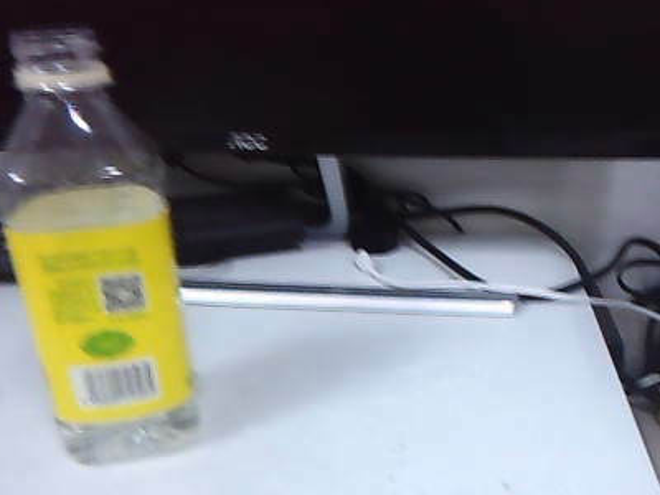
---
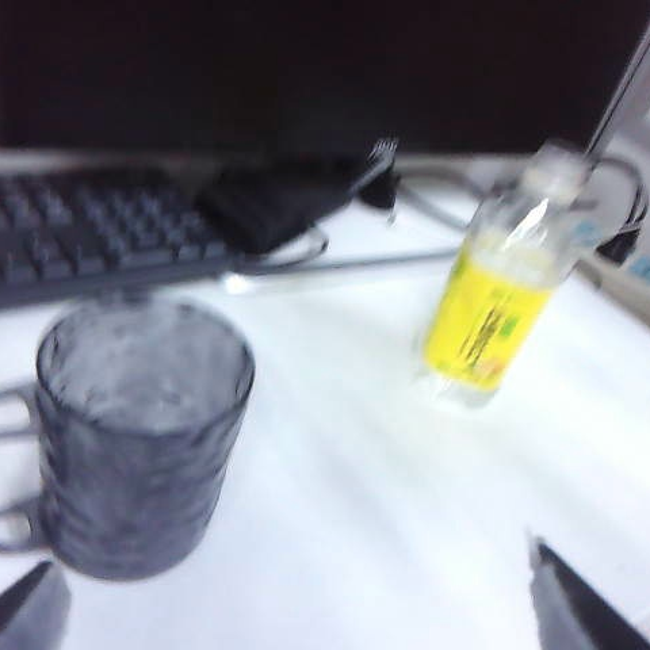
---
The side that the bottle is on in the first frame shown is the left.
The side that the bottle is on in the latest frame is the right.
